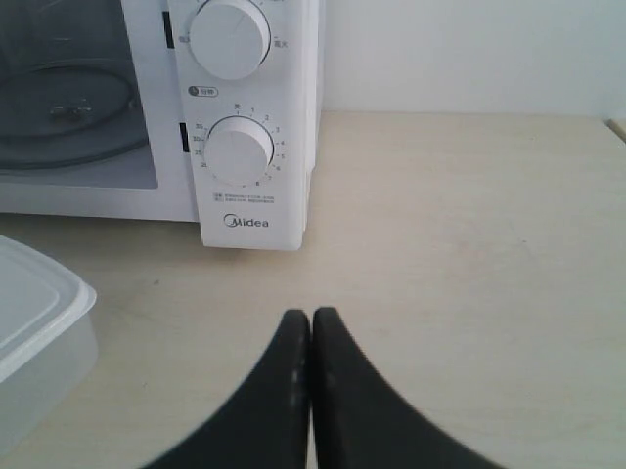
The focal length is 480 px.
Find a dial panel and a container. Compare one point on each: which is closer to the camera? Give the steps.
Dial panel: pixel (240, 147), depth ≈ 32.5 cm
Container: pixel (34, 327), depth ≈ 27.2 cm
Compare the depths: 27.2 < 32.5
Closer: container
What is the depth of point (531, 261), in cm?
42.0
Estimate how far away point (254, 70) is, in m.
0.29
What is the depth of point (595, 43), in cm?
61.8
